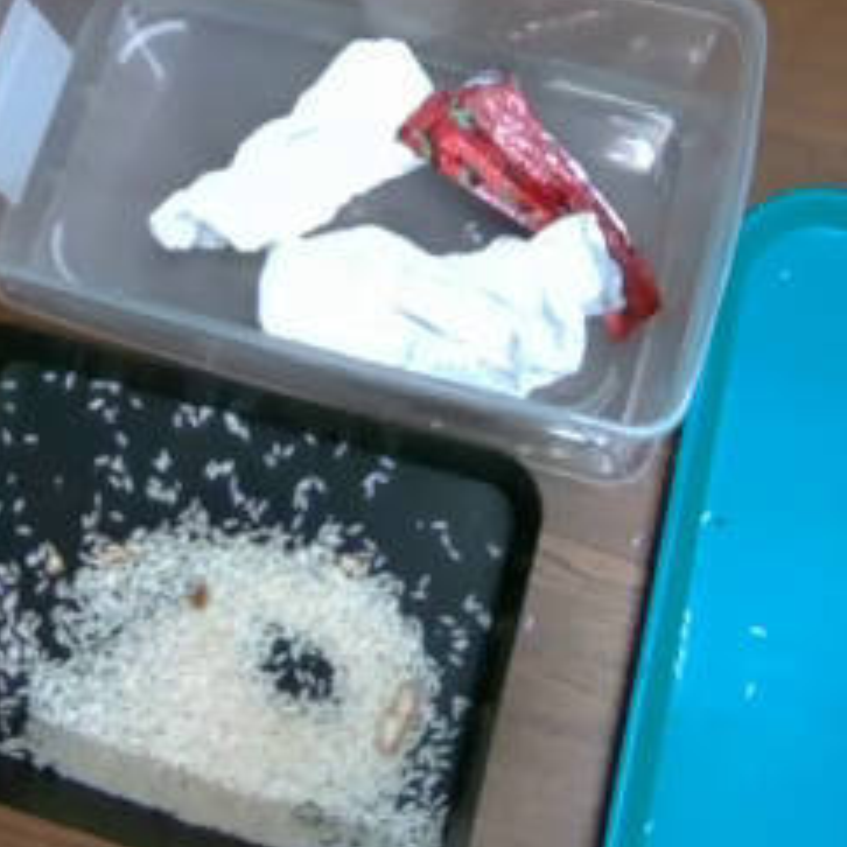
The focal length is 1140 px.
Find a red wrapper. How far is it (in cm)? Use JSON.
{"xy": [474, 131], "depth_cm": 51.0}
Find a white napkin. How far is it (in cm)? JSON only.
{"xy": [327, 152], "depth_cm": 51.8}
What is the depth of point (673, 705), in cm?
46.7
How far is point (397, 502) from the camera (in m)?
0.501
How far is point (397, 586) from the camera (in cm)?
49.1
